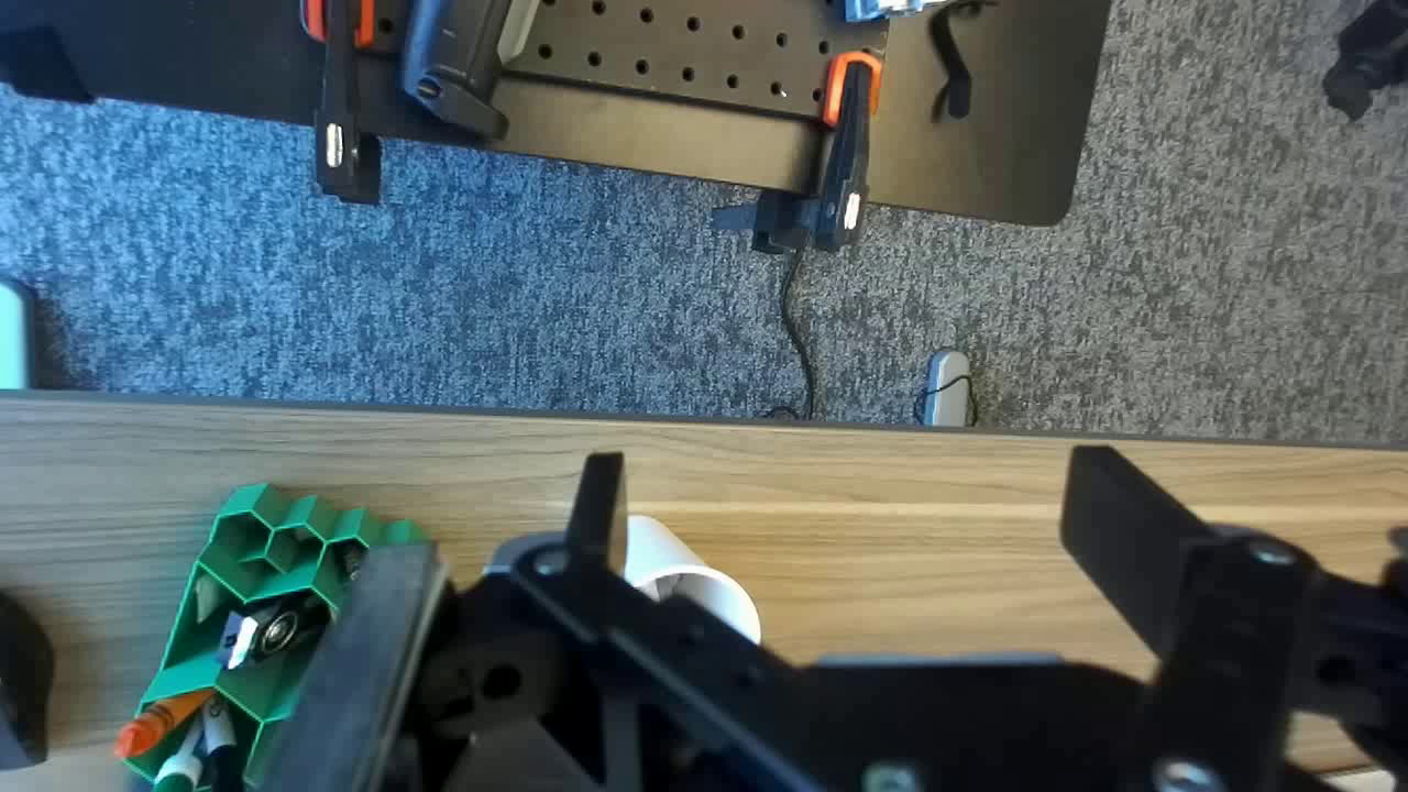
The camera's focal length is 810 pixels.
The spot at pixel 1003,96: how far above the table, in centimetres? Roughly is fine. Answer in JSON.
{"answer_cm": 2}
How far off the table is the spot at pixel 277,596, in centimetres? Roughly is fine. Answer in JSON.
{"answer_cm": 5}
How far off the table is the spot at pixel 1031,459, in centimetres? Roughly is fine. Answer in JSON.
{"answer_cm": 0}
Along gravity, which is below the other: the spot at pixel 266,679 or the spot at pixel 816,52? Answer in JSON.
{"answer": "spot at pixel 816,52"}
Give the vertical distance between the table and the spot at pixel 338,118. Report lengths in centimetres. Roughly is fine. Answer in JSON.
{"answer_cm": 2}
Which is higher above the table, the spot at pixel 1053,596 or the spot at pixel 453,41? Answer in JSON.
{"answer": "spot at pixel 453,41"}
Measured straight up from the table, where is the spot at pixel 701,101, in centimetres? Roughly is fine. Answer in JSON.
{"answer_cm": 2}
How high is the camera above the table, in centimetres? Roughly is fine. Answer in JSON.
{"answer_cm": 46}
